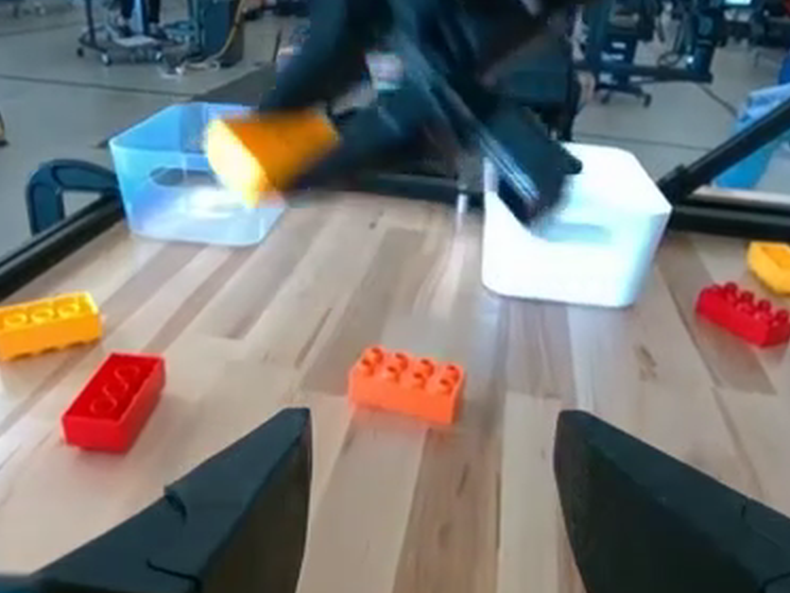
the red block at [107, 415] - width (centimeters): 3.9
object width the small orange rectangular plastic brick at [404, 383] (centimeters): 3.5
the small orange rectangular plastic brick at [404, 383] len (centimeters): 6.4
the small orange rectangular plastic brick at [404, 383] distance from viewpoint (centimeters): 40.2
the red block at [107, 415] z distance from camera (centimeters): 35.4
